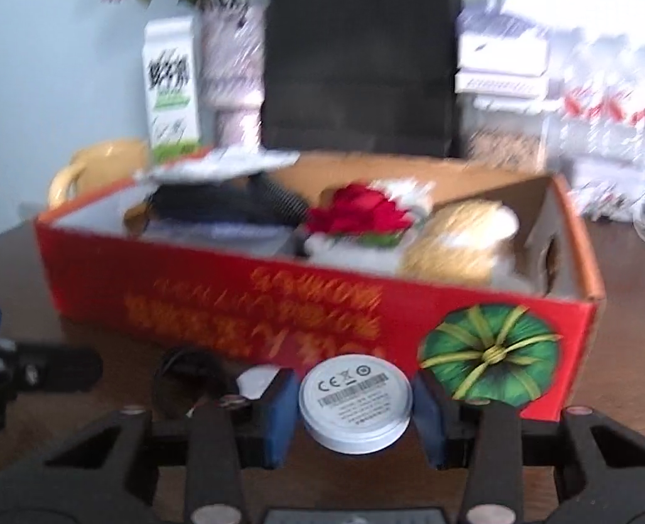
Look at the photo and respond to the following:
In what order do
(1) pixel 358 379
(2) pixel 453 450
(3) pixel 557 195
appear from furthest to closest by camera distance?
1. (3) pixel 557 195
2. (1) pixel 358 379
3. (2) pixel 453 450

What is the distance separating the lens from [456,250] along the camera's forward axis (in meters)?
0.235

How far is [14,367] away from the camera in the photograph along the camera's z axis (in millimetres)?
123

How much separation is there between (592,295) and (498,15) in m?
0.404

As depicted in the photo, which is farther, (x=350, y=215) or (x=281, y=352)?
(x=350, y=215)

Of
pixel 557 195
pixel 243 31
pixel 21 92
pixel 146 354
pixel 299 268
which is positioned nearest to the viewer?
pixel 299 268

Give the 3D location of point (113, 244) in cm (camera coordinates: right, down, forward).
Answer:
(-11.4, -1.0, 23.7)

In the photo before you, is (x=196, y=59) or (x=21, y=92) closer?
(x=196, y=59)

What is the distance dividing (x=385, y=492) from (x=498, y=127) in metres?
0.449

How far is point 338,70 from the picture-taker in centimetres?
56.6

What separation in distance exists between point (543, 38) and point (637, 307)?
0.315 meters

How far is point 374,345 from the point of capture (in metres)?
0.201

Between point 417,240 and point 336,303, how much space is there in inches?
3.30

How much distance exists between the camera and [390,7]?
50.5cm

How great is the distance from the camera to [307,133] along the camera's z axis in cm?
61.3

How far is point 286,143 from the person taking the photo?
2.071ft

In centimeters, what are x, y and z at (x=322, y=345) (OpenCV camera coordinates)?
(0.0, 3.8, 21.3)

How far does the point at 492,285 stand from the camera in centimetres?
21.9

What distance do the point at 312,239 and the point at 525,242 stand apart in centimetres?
20.3

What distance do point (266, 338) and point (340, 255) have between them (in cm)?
6.6

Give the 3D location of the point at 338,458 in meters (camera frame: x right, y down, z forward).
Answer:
(0.006, 0.083, 0.187)

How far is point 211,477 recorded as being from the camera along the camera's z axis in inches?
2.61

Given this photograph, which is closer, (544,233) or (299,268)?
(299,268)
